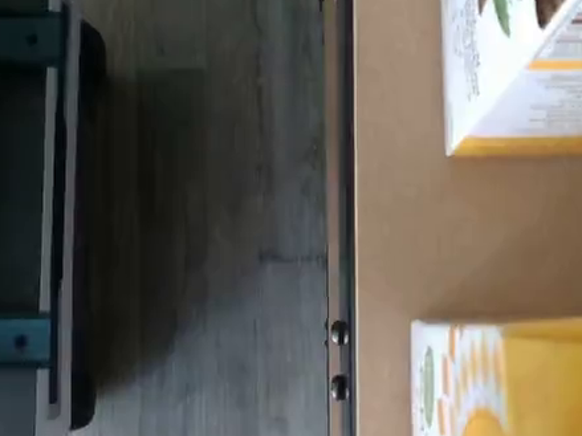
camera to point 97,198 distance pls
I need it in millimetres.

993 mm

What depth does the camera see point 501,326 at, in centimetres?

11.5 cm

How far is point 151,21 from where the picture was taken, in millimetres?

1022 mm

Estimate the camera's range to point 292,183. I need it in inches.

39.0 in

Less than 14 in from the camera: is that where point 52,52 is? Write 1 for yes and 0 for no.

0

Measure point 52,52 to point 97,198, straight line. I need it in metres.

0.368 m

